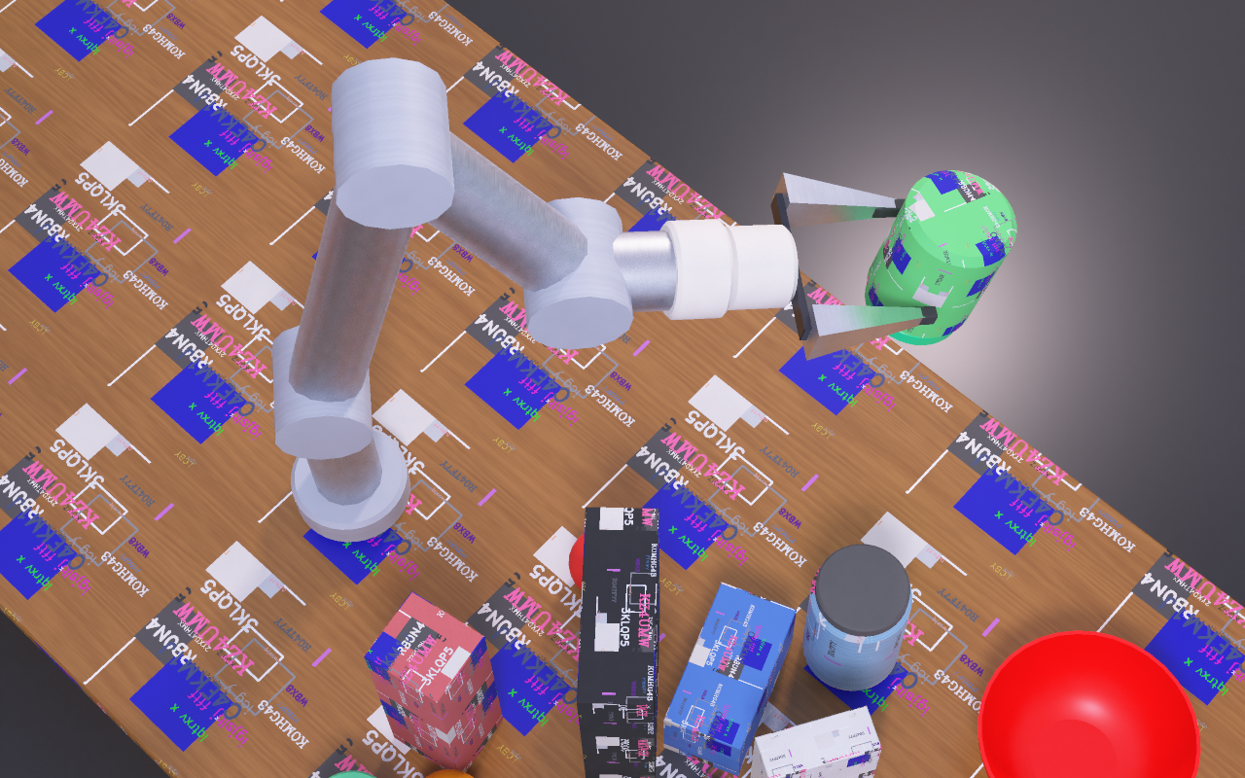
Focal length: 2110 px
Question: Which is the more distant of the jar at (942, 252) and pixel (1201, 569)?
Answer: pixel (1201, 569)

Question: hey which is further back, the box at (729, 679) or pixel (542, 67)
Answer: pixel (542, 67)

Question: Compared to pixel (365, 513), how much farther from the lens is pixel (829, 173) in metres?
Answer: 0.97 m

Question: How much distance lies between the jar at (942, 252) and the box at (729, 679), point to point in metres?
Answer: 0.40 m

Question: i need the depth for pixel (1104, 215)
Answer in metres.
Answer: 2.76 m

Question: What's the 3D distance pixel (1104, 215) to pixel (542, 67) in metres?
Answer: 0.78 m

